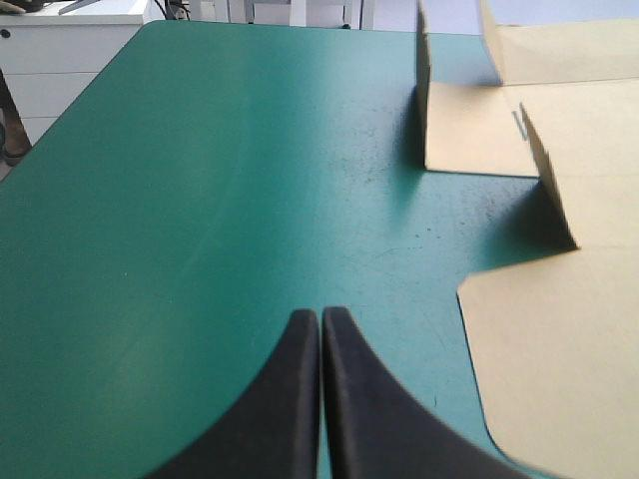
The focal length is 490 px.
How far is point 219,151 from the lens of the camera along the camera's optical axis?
48.1 cm

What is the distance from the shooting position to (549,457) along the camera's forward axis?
0.882ft

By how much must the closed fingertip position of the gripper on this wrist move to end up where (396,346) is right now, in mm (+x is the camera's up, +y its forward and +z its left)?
(-53, 198, -51)

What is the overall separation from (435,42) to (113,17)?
95.9 centimetres

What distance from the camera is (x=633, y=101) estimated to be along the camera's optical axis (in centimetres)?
57.4

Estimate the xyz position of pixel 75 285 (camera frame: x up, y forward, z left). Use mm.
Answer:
(-50, 351, 169)

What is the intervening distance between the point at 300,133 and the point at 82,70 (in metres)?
1.13

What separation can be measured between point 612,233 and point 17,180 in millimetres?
507

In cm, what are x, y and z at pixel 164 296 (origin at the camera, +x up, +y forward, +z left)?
(-5.7, 34.5, 10.5)

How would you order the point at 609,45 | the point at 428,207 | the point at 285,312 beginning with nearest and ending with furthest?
the point at 285,312 → the point at 428,207 → the point at 609,45

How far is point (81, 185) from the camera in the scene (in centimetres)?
43.7

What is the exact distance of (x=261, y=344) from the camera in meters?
0.32

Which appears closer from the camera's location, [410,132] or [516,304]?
[516,304]

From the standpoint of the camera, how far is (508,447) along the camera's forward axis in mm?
272

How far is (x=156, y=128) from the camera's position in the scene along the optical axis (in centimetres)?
50.8

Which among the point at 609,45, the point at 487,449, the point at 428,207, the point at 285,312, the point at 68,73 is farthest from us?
the point at 68,73

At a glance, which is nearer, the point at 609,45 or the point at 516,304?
the point at 516,304

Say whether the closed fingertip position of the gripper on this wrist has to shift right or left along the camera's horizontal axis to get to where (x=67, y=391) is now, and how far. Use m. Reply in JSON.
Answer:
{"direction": "left", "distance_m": 0.146}

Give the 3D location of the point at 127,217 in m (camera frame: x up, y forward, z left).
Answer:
(-0.002, 0.406, 0.154)

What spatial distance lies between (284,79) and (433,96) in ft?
0.59

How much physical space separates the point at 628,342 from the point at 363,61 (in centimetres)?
44.7

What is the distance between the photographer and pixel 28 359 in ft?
1.01

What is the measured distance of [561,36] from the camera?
2.356 feet

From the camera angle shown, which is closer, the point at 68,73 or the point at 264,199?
the point at 264,199

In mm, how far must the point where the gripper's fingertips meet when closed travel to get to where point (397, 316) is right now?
226

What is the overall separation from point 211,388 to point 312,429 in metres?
0.24

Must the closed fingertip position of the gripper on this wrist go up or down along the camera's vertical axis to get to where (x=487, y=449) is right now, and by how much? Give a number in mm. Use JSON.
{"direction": "down", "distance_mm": 96}
